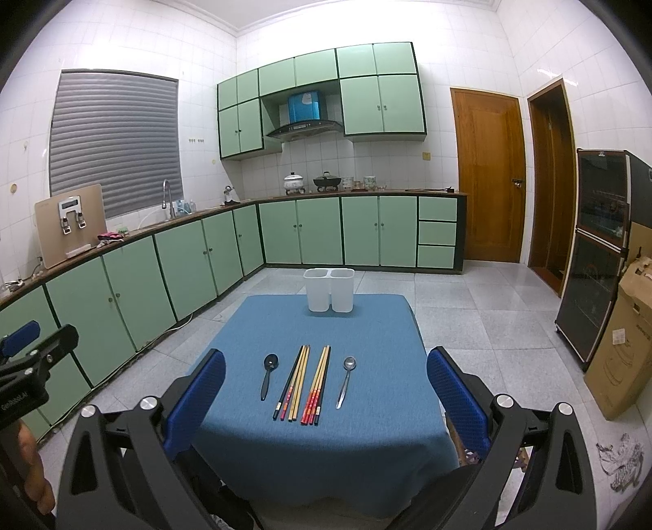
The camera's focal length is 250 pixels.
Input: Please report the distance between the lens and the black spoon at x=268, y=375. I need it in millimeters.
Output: about 524 mm
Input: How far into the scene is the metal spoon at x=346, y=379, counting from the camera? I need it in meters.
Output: about 0.507 m
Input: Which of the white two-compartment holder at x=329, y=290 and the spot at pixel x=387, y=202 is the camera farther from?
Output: the spot at pixel x=387, y=202
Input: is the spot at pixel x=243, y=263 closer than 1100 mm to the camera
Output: no
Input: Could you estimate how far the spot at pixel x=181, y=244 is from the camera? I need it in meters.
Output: about 1.660 m
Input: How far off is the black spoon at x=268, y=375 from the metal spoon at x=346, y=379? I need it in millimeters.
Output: about 176 mm
